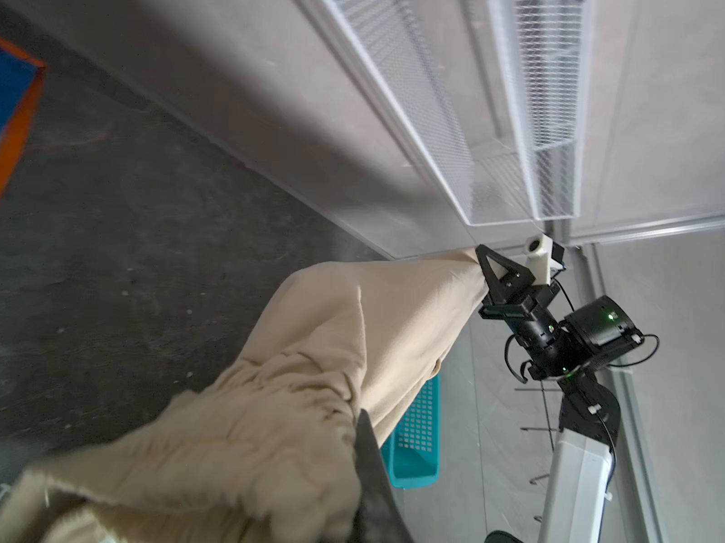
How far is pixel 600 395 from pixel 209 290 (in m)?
0.512

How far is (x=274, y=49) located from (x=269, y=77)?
38mm

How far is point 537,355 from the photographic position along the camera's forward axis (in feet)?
1.493

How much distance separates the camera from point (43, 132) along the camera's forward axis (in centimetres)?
26.0

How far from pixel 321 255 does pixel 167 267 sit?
0.301 m

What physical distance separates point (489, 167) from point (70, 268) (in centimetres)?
51.7

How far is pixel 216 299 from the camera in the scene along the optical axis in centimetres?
39.5

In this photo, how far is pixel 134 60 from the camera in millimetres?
320

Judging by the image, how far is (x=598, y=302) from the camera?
1.420ft

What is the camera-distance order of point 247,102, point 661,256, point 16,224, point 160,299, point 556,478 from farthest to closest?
point 661,256, point 556,478, point 247,102, point 160,299, point 16,224

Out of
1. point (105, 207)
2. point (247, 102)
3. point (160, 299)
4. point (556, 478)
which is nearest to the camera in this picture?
point (105, 207)

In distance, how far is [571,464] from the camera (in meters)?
0.418

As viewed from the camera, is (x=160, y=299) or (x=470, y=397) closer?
(x=160, y=299)

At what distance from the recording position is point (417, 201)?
0.625 metres

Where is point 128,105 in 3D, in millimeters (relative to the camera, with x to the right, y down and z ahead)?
(-268, -178, 325)

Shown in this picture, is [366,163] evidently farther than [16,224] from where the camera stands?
Yes

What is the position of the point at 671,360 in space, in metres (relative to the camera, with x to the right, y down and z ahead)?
(0.606, 0.163, 0.644)

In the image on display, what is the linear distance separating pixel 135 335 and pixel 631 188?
2.618ft

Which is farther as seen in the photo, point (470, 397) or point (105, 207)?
point (470, 397)

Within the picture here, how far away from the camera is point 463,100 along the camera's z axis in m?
0.389

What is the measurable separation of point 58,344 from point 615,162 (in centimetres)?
75.1

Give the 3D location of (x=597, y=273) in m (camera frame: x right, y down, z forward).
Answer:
(0.524, 0.004, 0.716)

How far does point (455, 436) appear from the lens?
0.820 metres
